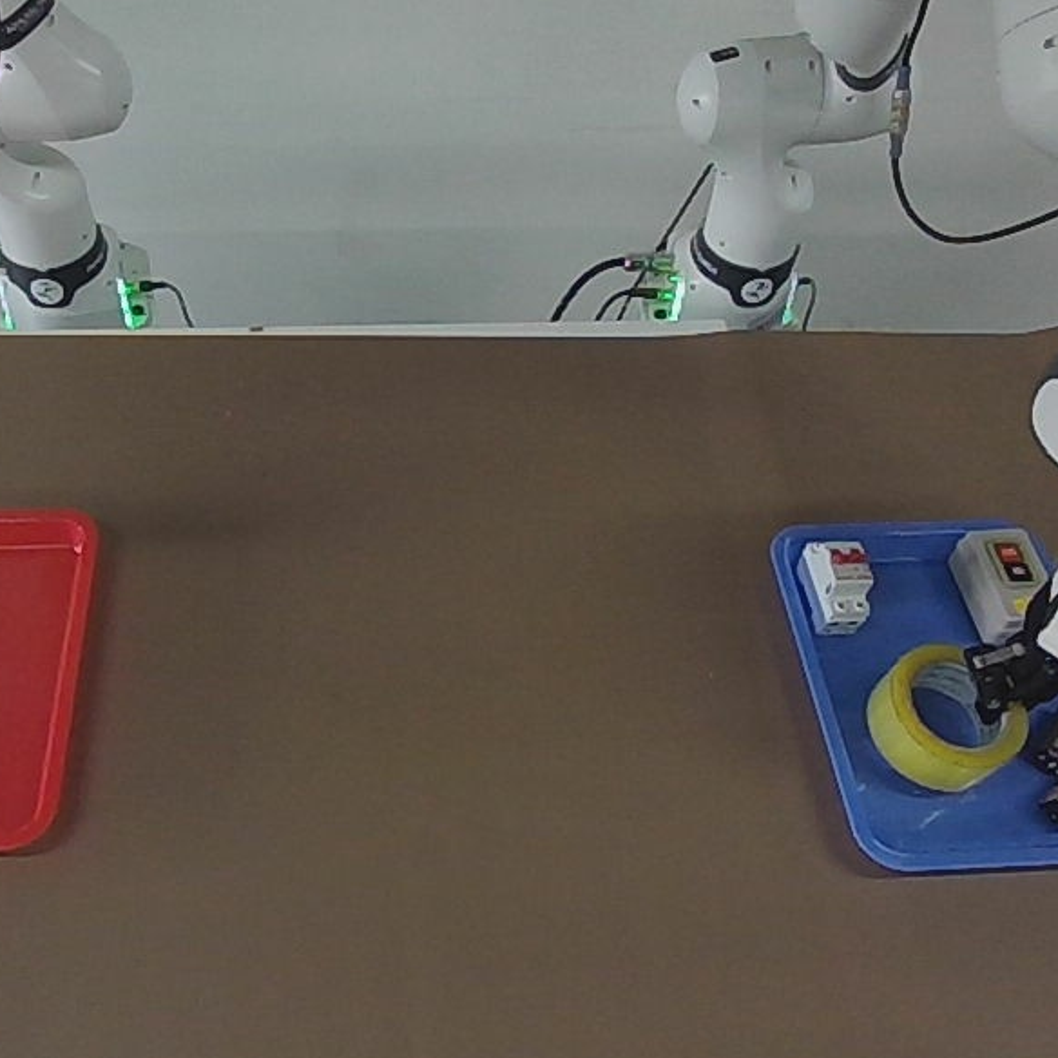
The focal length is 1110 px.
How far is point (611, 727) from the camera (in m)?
0.971
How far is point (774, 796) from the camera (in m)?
0.936
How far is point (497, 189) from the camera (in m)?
1.843
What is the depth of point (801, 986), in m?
0.846
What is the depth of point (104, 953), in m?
0.849
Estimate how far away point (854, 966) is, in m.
0.855
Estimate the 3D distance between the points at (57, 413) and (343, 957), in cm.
64.4
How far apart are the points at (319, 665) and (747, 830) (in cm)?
39.0
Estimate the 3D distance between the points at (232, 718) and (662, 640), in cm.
39.5
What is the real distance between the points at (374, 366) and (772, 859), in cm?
64.6
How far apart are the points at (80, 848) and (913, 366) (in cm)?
99.3
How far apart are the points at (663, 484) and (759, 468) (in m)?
0.102
